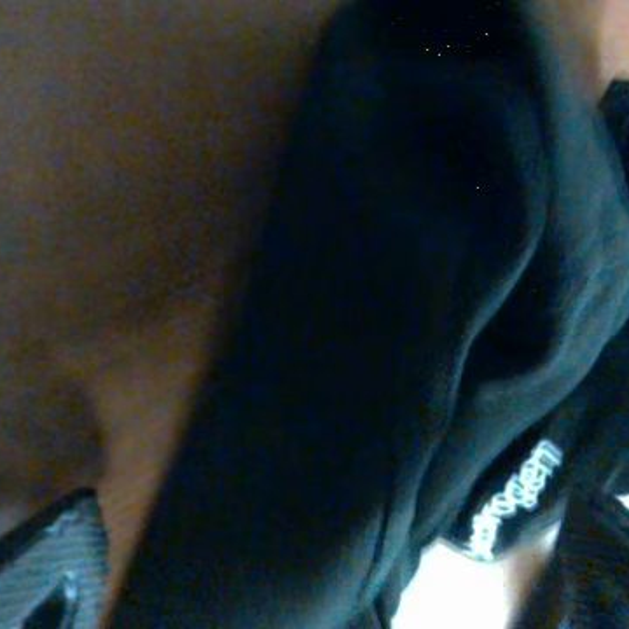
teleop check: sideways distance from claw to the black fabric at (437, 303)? Maybe 0.9 in to the right.
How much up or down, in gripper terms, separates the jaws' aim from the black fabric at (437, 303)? 0.7 in up in the tool frame.
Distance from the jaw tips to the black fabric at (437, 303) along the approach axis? That'd be 1.9 in.
